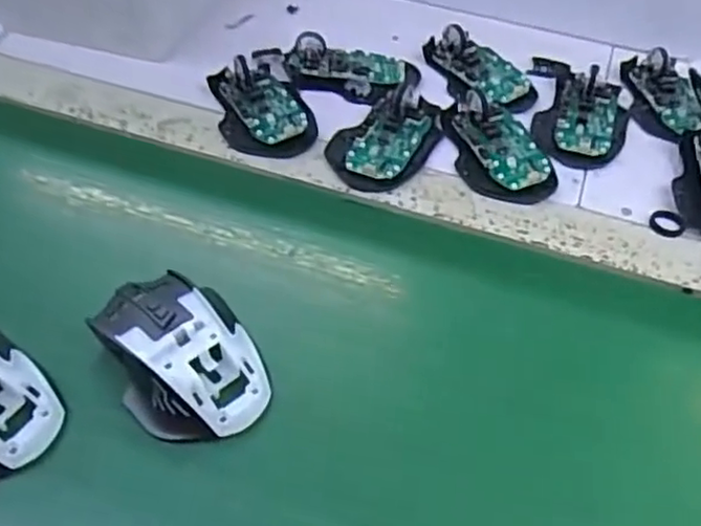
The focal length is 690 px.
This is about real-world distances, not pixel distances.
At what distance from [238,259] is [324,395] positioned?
0.112 metres

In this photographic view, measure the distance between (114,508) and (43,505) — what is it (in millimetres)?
35

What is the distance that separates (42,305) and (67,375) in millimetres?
50

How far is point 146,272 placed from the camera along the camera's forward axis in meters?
0.435

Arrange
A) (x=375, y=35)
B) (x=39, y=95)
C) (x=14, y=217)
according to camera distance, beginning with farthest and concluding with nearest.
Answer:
(x=375, y=35) > (x=39, y=95) > (x=14, y=217)

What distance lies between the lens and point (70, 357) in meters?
0.391

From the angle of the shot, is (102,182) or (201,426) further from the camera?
(102,182)

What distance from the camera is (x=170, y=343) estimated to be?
0.375m

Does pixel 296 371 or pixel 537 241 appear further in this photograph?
pixel 537 241

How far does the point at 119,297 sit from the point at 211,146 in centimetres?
16.7

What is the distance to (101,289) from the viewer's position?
423mm

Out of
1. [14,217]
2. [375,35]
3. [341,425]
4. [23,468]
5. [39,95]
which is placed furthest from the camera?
[375,35]

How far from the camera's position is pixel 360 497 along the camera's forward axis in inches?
15.46

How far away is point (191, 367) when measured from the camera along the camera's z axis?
37.2 centimetres

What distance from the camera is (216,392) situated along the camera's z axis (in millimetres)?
383

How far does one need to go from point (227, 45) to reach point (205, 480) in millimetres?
411

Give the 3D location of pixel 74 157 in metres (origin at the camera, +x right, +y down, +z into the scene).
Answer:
(-0.203, -0.078, 0.518)

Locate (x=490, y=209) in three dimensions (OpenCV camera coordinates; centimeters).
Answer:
(10.2, -3.9, 49.9)

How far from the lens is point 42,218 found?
1.553 ft

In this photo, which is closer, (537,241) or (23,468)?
(23,468)

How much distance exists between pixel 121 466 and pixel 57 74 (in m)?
0.373

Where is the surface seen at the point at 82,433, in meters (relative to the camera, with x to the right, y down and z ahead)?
(-0.142, 0.090, 0.372)

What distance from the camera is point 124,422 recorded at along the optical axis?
1.234 feet
